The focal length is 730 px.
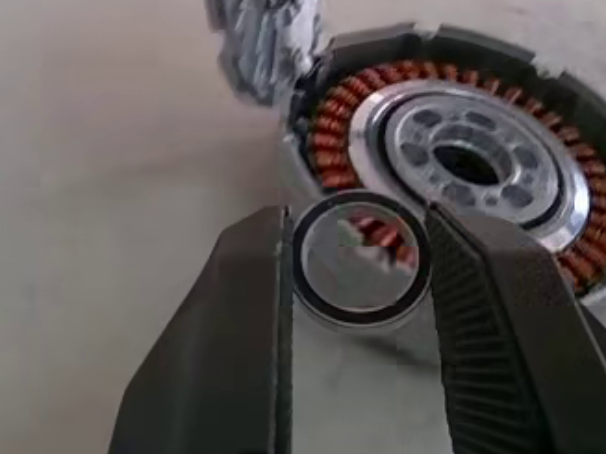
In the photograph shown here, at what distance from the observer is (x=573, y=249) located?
0.167m

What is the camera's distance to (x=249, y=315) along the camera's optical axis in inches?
2.85

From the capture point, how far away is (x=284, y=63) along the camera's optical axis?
0.523ft

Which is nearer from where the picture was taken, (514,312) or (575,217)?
(514,312)

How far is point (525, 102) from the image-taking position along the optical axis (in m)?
0.200

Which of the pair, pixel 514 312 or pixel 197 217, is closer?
pixel 514 312

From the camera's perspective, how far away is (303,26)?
168 mm

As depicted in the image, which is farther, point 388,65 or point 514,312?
point 388,65

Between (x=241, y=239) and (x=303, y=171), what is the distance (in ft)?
0.245

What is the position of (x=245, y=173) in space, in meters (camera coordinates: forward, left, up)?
(0.187, 0.015, 0.014)

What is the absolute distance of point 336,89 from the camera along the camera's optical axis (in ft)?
0.602

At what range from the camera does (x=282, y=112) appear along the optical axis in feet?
0.547

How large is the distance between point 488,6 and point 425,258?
6.56 inches

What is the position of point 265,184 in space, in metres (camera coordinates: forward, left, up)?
(0.186, 0.009, 0.011)

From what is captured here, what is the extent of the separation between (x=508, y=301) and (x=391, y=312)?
0.197 feet

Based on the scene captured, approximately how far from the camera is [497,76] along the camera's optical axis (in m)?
0.202

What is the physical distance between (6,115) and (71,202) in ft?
0.110

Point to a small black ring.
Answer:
[358, 260]
